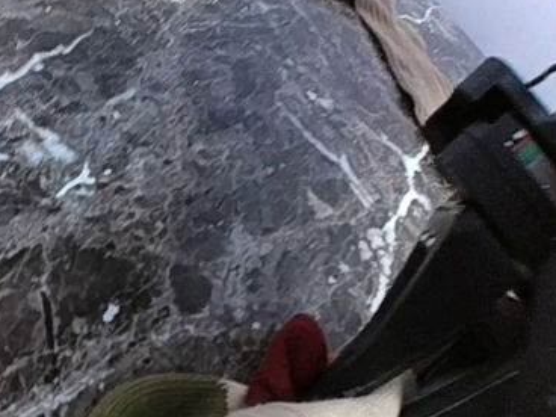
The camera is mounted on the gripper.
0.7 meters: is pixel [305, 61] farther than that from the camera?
Nope.
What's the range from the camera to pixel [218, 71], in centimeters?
24 centimeters.
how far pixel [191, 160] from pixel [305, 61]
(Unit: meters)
0.13 meters.
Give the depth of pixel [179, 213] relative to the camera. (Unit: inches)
7 inches.
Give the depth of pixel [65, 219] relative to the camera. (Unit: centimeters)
15 centimeters.
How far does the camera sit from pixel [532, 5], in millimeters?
635 millimeters.
